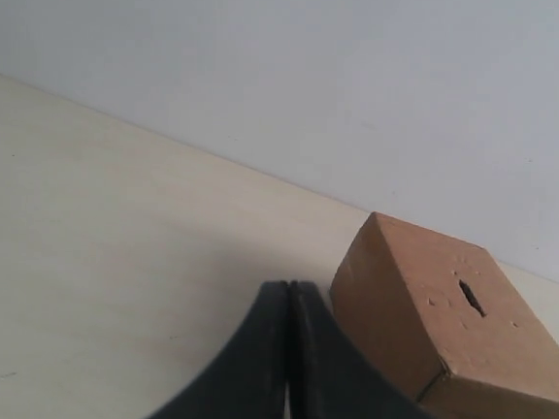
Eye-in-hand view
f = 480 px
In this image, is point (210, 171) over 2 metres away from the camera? no
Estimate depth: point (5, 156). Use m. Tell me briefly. About 0.491 metres.
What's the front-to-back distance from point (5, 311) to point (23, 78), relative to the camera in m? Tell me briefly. 0.303 metres behind.
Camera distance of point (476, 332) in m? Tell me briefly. Approximately 0.348 metres.
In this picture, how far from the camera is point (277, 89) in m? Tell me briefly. Somewhere near 0.637 metres.
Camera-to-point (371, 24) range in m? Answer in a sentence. Point (371, 24) sits about 0.588 metres away.
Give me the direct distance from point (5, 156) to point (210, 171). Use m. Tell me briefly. Estimated: 0.235 metres.
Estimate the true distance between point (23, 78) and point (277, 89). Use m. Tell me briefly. Somewhere around 0.338 metres.
